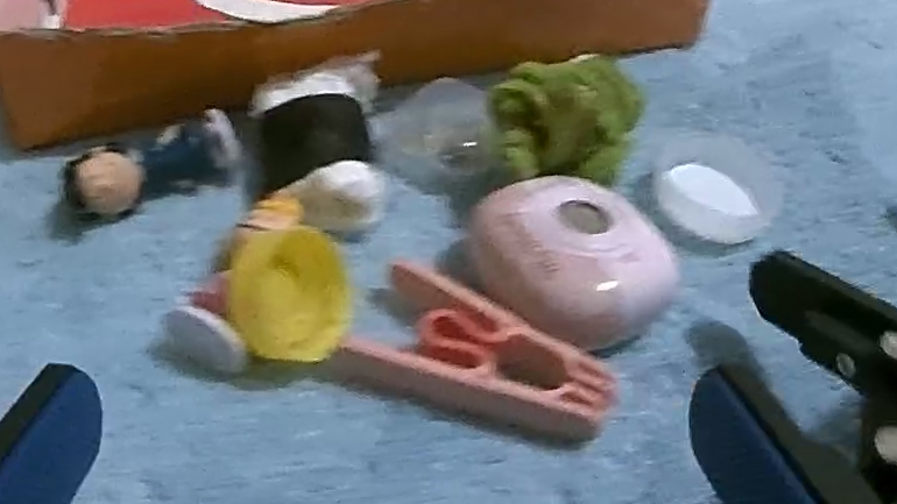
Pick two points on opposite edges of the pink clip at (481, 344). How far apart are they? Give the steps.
True span ≈ 2.6 cm
Edges: (463, 412), (493, 303)
Apparent span = √((493 - 463)² + (412 - 303)²) = 113 px
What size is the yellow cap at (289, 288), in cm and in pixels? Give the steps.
True span ≈ 3.0 cm
Edges: (289, 228), (289, 362)
Apparent span = 362 - 228 = 134 px
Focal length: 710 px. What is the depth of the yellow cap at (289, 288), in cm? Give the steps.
Distance from the camera = focal length · true span / apparent span = 710 · 3.0 / 134 = 15.9 cm
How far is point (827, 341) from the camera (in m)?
0.13
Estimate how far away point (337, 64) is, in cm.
22.3
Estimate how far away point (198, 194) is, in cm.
20.7
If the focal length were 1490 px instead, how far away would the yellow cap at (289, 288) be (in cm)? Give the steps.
Distance from the camera = focal length · true span / apparent span = 1490 · 3.0 / 134 = 33.4 cm
